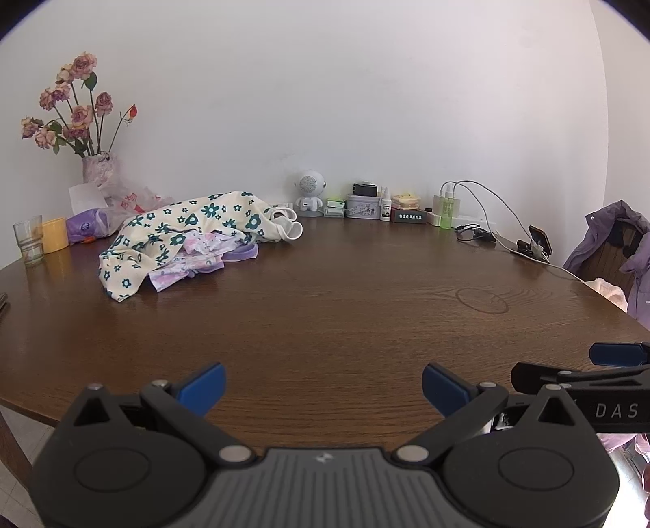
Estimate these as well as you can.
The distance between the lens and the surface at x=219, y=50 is 64.7 centimetres.
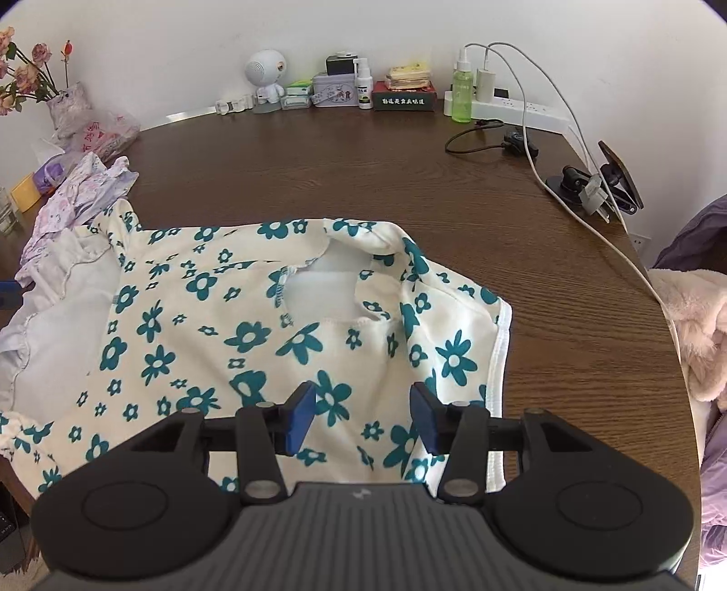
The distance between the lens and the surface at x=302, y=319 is 23.7 centimetres.
